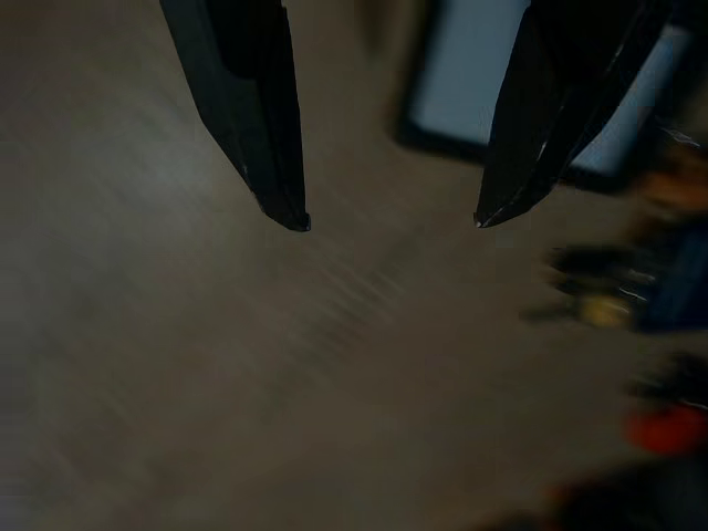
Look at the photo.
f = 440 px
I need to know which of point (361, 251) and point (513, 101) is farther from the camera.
Point (361, 251).

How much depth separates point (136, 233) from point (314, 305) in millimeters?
35 mm.

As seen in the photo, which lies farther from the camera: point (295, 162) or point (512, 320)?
Point (512, 320).

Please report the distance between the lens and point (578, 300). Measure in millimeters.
239 mm.

